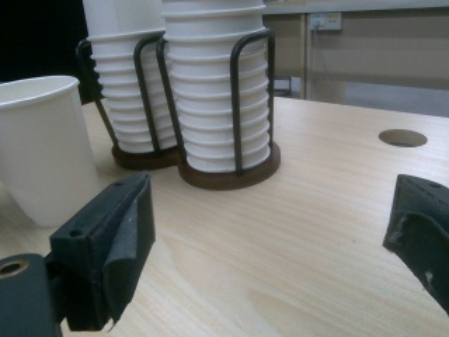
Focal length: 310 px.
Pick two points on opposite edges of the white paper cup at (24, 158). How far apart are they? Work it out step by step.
Real span ≈ 12.4 cm
Opposite edges: (9, 82), (38, 224)
Span in the image = √((38 − 9)² + (224 − 82)²) = 145 px
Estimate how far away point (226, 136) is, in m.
0.262
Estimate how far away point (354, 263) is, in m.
0.192
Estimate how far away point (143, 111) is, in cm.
30.3
